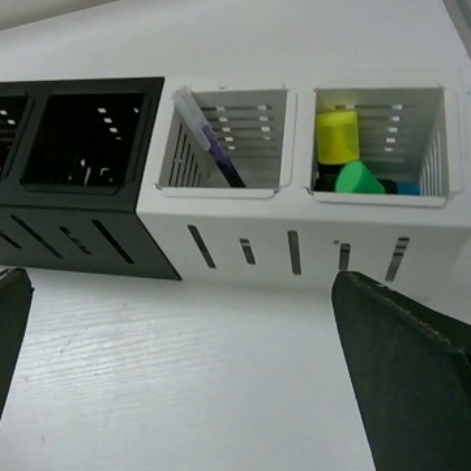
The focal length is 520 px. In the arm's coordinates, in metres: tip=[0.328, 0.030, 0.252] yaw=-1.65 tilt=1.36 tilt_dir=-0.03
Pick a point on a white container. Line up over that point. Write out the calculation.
White container: at (277, 231)
Going straight down, the gripper lands at: (262, 404)
Error right in the picture ≈ 0.026 m
Error up in the picture ≈ 0.081 m
Picture right, in the arm's axes = (cos(yaw), sin(yaw)) = (cos(-1.65), sin(-1.65)) = (-0.079, -0.997)
Picture up, in the arm's axes = (-sin(yaw), cos(yaw)) = (0.997, -0.079)
Move = error right × picture right + error up × picture up = 0.026 × (-0.079, -0.997) + 0.081 × (0.997, -0.079) = (0.079, -0.032) m
Goal = tip + move = (0.328, 0.030) + (0.079, -0.032) = (0.407, -0.002) m
Length of the move = √(0.079² + (-0.032)²) = 0.085 m
Lined up already (within 0.02 m)? 0.085 ≥ 0.02, so no
